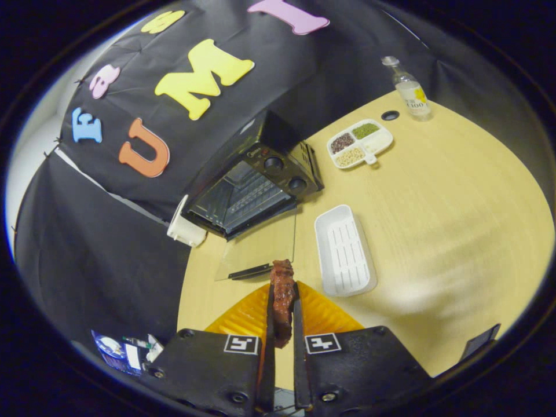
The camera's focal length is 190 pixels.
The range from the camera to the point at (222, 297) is 442 millimeters.
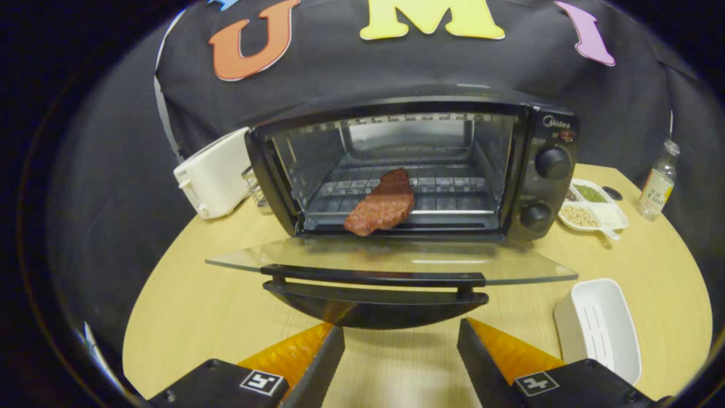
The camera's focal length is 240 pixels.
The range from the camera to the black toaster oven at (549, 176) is 170 millimeters.
